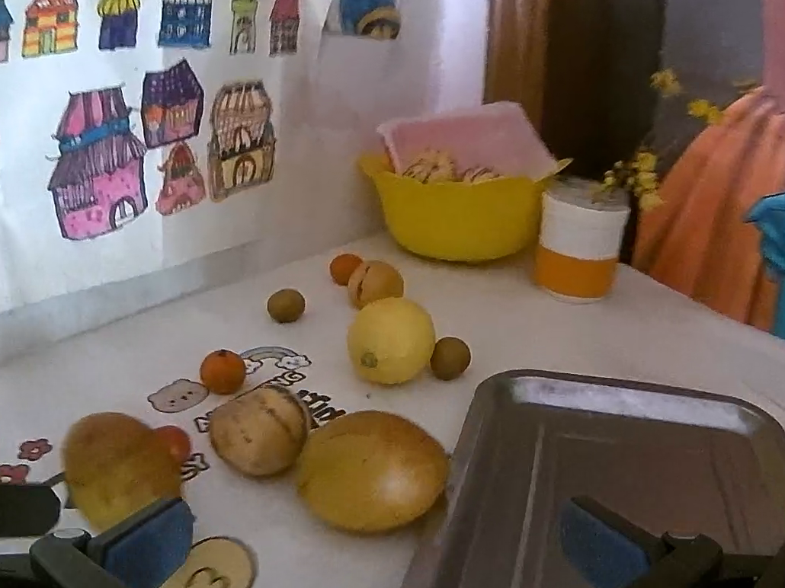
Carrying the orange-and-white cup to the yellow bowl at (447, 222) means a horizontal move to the left in the frame.
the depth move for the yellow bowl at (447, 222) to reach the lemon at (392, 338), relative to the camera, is closer
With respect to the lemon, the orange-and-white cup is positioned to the right in the frame.
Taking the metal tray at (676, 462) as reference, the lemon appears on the left side in the photo.
